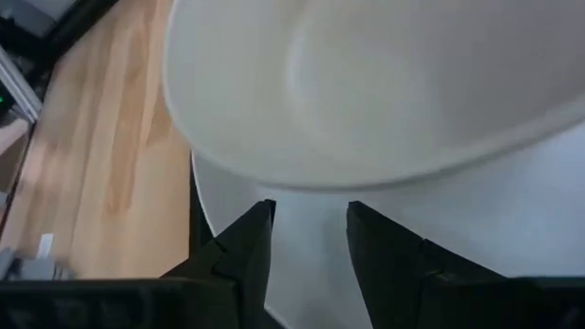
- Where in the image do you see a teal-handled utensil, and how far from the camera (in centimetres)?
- I don't see the teal-handled utensil anywhere in the frame.
- Can you see a plate? Reply YES or NO.
- YES
